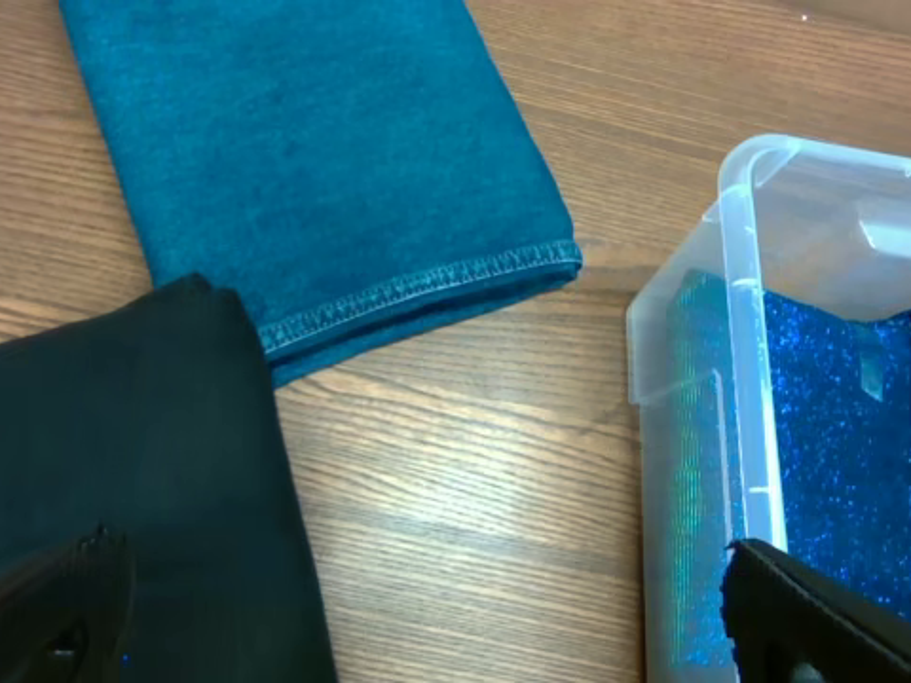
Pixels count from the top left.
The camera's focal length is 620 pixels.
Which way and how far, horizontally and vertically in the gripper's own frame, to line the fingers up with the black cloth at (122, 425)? Left 128mm, down 74mm
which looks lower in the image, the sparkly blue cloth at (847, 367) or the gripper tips The gripper tips
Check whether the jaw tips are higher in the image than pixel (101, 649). Yes
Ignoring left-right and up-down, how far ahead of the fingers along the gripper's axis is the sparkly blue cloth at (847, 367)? 210mm
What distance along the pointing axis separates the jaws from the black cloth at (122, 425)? 148mm
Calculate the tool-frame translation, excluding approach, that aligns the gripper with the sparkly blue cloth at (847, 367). Right 220mm, down 79mm
